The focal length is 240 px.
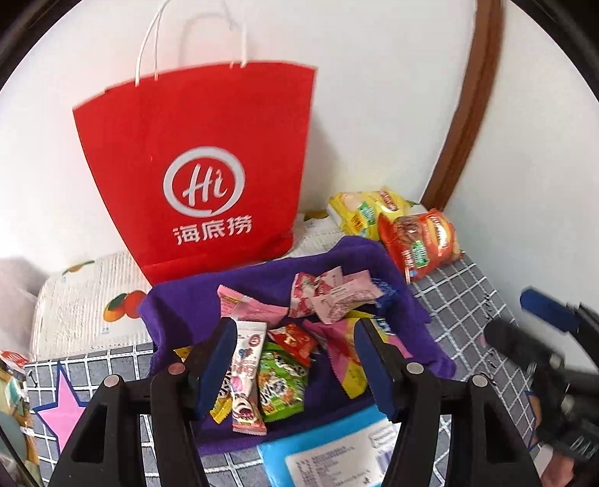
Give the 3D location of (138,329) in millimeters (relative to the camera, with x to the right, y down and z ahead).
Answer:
(-218, 111, 250)

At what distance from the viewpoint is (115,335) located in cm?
23.4

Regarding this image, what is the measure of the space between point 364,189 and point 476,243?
362mm

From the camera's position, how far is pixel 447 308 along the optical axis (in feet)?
1.077

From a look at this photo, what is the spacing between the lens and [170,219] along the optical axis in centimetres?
23.3

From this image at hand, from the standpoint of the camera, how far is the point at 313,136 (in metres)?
0.369

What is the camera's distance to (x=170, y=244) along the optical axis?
0.259m

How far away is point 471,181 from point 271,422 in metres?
0.675

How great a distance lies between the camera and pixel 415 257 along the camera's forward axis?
348 mm

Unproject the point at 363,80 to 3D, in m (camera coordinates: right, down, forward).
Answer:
(0.108, -0.277, 0.321)

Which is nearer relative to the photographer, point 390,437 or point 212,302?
point 390,437

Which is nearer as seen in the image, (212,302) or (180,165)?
(180,165)

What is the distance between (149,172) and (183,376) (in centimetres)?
19.5

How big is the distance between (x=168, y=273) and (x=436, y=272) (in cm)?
44.2

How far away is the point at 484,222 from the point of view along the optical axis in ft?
1.584

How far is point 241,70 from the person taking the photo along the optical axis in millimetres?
156

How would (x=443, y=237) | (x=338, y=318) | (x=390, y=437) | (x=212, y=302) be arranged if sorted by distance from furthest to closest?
1. (x=443, y=237)
2. (x=212, y=302)
3. (x=338, y=318)
4. (x=390, y=437)

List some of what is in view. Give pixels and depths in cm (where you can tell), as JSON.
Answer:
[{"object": "red paper shopping bag", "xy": [207, 167], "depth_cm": 20.8}, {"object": "pink star", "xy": [66, 407]}]
